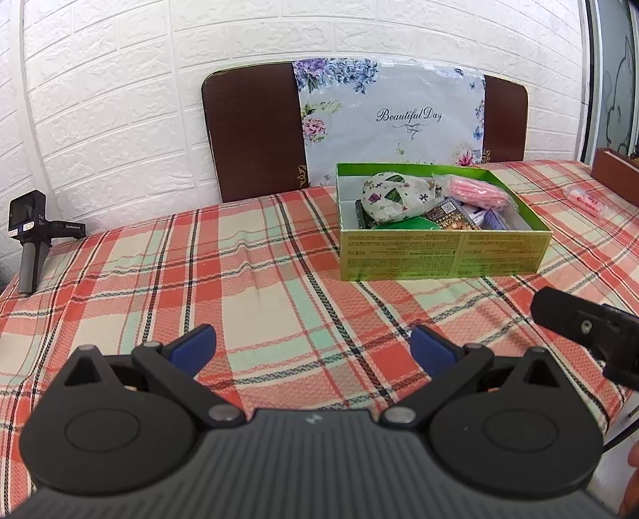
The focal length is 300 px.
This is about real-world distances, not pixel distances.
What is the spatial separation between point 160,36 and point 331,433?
58.4 cm

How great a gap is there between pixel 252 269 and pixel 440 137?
521mm

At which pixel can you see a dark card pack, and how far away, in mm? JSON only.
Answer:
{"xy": [449, 216], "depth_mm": 358}

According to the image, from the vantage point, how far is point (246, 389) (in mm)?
228

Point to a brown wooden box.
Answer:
[615,176]

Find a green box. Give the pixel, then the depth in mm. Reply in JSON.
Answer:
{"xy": [443, 256], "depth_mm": 307}

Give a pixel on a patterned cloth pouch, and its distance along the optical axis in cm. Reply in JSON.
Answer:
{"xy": [395, 196], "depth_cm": 35.6}

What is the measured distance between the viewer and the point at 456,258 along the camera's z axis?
0.308m

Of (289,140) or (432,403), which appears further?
(289,140)

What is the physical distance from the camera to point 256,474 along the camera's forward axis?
0.042 m

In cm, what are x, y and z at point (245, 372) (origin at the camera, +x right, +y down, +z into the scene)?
(-5.8, 10.1, 24.3)

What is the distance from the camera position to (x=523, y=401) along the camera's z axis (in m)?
0.053

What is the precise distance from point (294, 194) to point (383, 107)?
250mm

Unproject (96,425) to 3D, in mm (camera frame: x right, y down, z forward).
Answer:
(-47, 37, 45)

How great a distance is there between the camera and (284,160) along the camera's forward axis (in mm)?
538

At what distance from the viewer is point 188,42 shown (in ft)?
1.261

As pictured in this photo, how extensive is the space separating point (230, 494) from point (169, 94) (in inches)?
22.10

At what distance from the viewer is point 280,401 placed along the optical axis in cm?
21.7

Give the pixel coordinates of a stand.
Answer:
[30,236]

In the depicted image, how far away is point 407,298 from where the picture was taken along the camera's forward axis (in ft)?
0.993

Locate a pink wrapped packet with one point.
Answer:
(585, 200)

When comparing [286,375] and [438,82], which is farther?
[438,82]

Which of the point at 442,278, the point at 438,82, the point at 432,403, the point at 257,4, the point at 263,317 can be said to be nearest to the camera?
the point at 432,403
